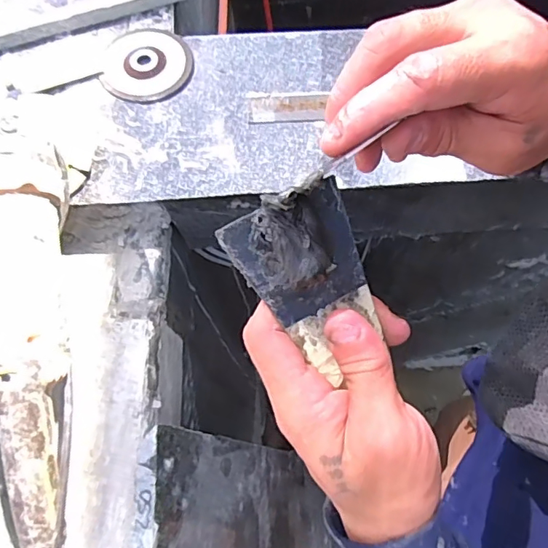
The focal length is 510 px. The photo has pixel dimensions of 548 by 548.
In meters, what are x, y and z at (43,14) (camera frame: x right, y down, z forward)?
(-0.246, -0.280, 0.562)

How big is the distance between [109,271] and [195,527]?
25.3 centimetres

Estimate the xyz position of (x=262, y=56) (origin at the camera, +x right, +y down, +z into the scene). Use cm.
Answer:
(-1.2, -23.8, 55.2)

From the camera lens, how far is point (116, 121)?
52.6 centimetres

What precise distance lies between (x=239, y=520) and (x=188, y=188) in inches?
14.46

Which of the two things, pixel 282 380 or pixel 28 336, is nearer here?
pixel 282 380

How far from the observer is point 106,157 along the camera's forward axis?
1.671ft

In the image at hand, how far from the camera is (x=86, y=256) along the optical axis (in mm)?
522

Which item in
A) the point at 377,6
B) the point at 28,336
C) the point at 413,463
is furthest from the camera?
the point at 377,6

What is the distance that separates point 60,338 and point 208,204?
0.184 meters

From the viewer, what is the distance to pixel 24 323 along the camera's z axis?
40.1cm

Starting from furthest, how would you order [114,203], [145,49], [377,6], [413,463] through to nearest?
[377,6] > [145,49] > [114,203] > [413,463]

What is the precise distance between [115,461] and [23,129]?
11.44 inches

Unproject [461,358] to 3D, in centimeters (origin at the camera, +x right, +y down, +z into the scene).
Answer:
(55.0, 24.7, 144.1)

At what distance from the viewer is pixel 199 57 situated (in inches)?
21.79

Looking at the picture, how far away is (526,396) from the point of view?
287 mm

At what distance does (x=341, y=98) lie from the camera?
20.4 centimetres

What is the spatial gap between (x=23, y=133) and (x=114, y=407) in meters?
0.246

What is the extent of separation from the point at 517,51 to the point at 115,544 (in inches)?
17.47

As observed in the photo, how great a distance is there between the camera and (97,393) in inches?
18.52

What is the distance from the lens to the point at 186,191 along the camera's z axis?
0.493m

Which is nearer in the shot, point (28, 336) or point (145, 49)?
point (28, 336)

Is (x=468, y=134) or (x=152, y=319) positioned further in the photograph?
(x=152, y=319)
